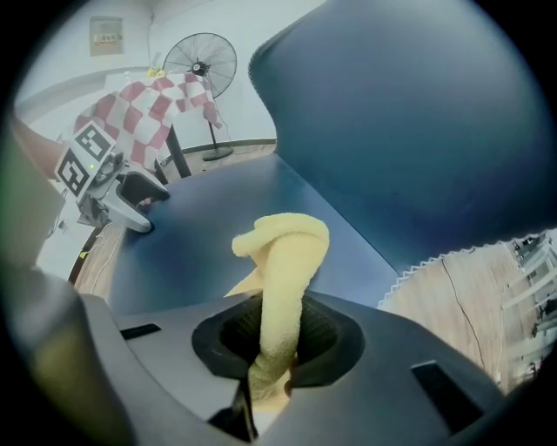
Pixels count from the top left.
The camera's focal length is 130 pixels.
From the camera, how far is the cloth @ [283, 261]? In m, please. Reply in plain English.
The cloth @ [283, 261] has a depth from the camera of 0.085m.

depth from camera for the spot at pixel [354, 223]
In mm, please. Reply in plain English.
From the viewpoint of this photo, the spot at pixel [354, 223] is 165mm away.

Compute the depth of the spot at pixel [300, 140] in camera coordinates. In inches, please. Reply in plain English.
The camera sees the spot at pixel [300, 140] at a depth of 8.5in.

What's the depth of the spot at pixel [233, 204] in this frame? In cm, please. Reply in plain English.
From the viewpoint of this photo, the spot at pixel [233, 204] is 20.7cm away.

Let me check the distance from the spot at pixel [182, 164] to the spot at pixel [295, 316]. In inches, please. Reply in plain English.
The estimated distance from the spot at pixel [295, 316] to the spot at pixel [182, 164] is 40.1in.

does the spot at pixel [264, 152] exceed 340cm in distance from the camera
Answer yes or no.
no

